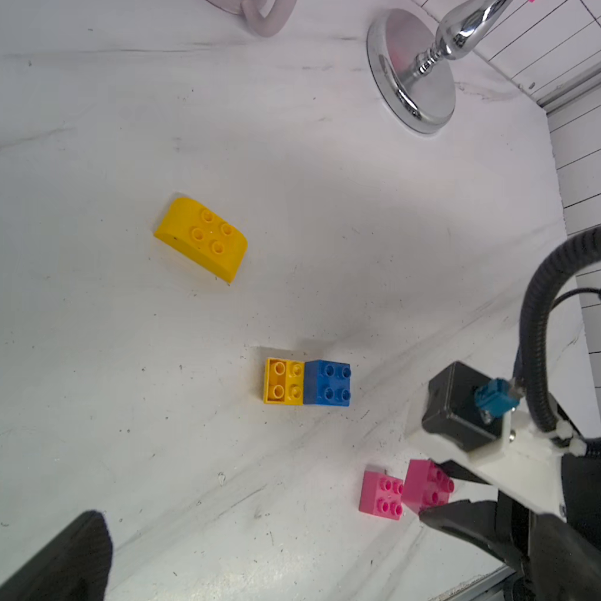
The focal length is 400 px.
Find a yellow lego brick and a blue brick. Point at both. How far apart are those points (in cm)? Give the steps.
Yellow lego brick: at (192, 228), depth ≈ 27.8 cm
Blue brick: at (325, 375), depth ≈ 29.9 cm
Gap in the image plane ≈ 13.7 cm
Depth gap = 29.9 - 27.8 = 2.1 cm
Total distance = √(gap in the image plane² + depth gap²) = √(13.7² + 2.1²) = 13.9 cm
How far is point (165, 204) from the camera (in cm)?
29.1
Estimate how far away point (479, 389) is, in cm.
19.8
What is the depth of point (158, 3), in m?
0.316
